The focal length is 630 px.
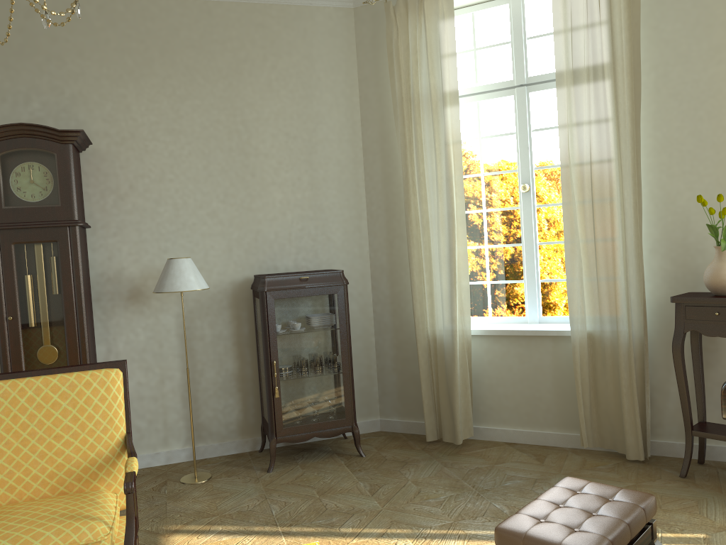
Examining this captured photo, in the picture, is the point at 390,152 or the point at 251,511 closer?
the point at 251,511

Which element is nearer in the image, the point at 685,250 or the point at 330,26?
the point at 685,250

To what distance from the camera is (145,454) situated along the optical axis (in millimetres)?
4712

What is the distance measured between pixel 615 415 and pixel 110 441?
320 cm

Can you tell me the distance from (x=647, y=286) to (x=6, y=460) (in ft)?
12.7

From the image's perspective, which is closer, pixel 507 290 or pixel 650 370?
pixel 650 370

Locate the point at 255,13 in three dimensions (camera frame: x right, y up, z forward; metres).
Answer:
(-0.84, 2.02, 4.90)

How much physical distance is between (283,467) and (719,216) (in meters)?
3.31

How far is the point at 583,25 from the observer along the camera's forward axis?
4.17 meters

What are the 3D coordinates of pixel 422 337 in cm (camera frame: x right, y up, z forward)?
(46, -50, 482)

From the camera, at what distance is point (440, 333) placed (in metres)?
4.79

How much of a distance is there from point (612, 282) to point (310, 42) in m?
2.95

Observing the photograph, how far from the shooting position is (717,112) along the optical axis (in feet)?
13.1

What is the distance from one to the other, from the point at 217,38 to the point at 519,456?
12.5 feet

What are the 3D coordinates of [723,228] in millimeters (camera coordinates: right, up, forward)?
(2157, 265, 3761)

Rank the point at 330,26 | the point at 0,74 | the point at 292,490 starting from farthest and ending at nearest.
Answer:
1. the point at 330,26
2. the point at 0,74
3. the point at 292,490

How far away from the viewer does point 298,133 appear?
16.5 feet

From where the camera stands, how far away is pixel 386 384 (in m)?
5.22

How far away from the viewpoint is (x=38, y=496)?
8.98 feet

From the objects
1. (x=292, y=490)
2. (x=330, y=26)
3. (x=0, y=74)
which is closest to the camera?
(x=292, y=490)

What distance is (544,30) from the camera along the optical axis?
4.75 meters

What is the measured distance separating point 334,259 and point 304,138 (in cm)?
100

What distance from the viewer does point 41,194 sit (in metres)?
4.03
